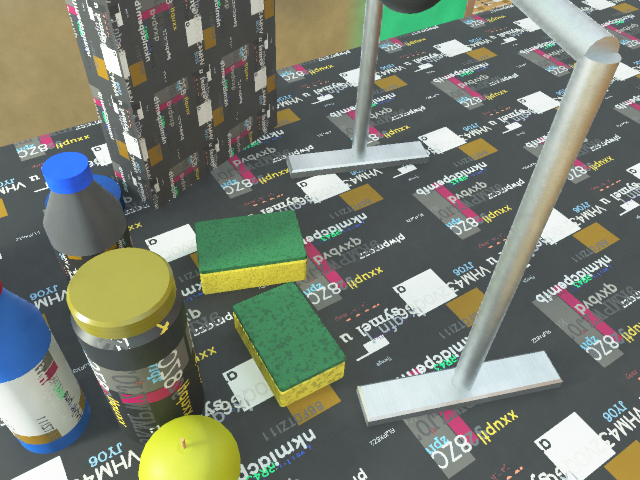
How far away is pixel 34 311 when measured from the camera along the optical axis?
33.7 cm

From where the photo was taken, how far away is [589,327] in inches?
19.31

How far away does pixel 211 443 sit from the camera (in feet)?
1.14

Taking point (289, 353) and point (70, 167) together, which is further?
point (289, 353)

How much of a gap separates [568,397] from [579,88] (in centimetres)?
28.6

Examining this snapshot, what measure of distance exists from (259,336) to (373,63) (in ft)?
0.94

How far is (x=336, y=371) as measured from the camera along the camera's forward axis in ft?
1.42

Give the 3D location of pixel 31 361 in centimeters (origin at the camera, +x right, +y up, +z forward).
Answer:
(-17.1, -7.2, 33.2)

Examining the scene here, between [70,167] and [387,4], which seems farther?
[387,4]

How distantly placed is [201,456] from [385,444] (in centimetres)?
14.0

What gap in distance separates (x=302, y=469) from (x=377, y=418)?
65mm

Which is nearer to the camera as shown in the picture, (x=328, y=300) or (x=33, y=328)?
(x=33, y=328)

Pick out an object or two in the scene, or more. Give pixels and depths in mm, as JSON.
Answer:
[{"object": "sponge", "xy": [288, 343], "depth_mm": 432}]

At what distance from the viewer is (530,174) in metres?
0.64

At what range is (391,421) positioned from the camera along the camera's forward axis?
420 mm

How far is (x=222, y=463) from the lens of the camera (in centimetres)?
34.5

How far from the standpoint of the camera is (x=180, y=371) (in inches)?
13.99

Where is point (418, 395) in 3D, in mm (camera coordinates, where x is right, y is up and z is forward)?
(75, -118, 425)
